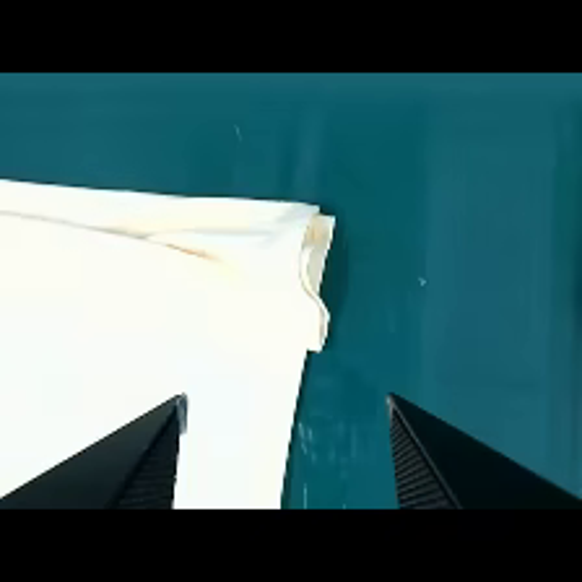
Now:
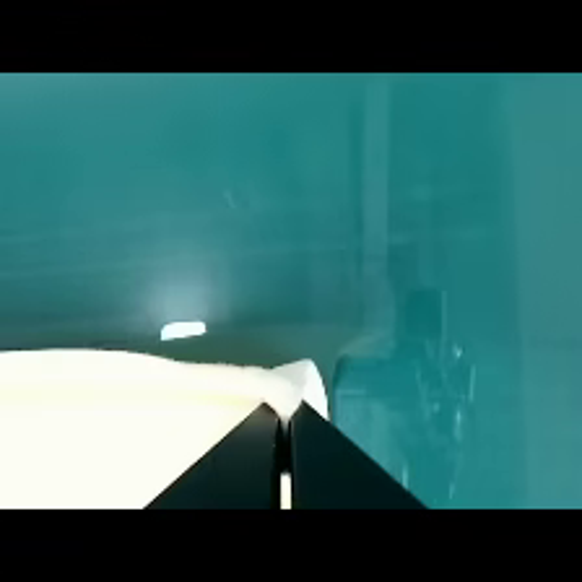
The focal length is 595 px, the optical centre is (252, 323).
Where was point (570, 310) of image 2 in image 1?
[513, 257]
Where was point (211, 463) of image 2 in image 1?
on the gripper
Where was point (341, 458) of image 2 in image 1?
on the gripper
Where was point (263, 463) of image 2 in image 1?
on the gripper
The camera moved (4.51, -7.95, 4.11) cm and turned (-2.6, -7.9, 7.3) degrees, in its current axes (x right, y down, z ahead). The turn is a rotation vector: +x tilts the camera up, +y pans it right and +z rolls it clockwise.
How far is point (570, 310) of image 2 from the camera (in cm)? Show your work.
In image 1: (513, 257)
Lens distortion: small
With the camera's turn undone = (513, 257) rotated by (2.6, 7.9, -7.3) degrees = (607, 183)
Parallax in y = 183 - 310 = -127 px
Pixels from centre = 183 - 323 = -140 px
Depth = (focal length × move down - pixels from centre × move ahead) / parallax = (595 × (-7.95) - (-140) × 4.11) / (-127) = (-4730.25 - (-575.4)) / (-127) = -4154.85 / (-127) = 32.7 cm
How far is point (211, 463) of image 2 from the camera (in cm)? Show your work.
In image 1: it moves with the camera, so can't triangulate
Depth ≈ 12.3 cm
